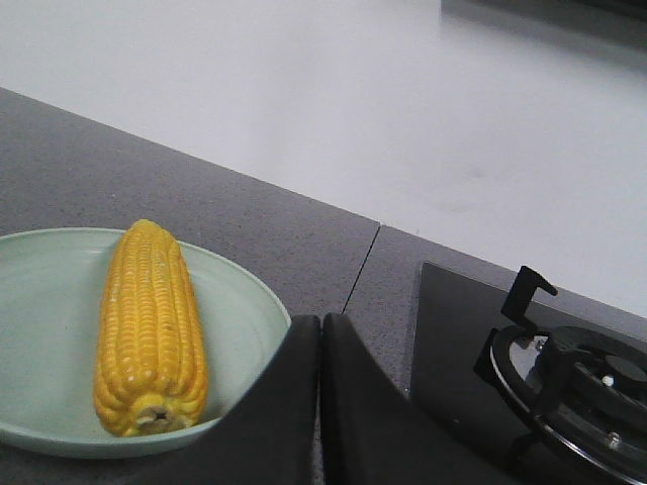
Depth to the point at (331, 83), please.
62.8 cm
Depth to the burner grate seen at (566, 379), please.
32.3 cm
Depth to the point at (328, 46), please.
61.5 cm
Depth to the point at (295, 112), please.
64.7 cm
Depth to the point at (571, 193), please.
60.3 cm
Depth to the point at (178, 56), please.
65.8 cm
